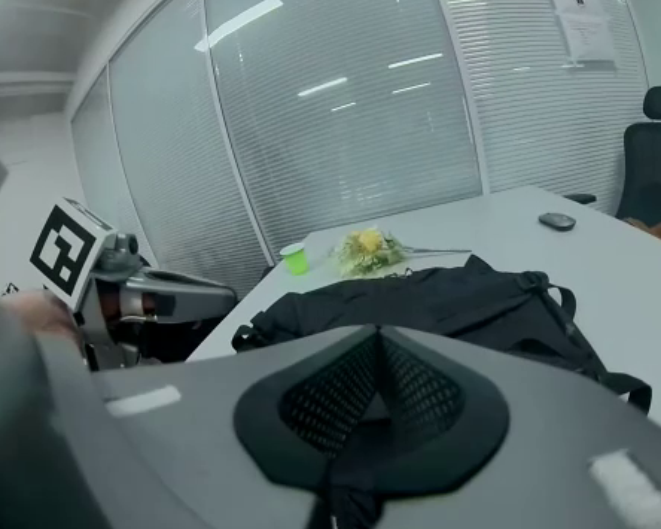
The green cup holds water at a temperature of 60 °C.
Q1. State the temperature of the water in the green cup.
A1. The water in the green cup is at 60 °C.

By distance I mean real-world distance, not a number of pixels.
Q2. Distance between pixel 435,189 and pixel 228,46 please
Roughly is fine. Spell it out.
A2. One hundred nineteen centimetres

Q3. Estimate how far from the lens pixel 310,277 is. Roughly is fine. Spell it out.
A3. Sixty-three centimetres

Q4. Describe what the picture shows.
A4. A wide-angle view over a grey and black gripper shows a pale table with a black bag, a bouquet and a cup on it, in an office with glass partitions and blinds.

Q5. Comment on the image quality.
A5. Slightly soft, with wide-angle distortion

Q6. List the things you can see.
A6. There is a black bag, a bunch of yellow flowers, a green cup, a small dark device, a table, an office chair, window blinds and a gripper with a black-and-white marker.

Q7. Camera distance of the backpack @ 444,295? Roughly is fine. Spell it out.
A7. Twenty-nine centimetres

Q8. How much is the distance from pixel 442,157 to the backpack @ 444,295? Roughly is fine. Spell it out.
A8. Seventy centimetres

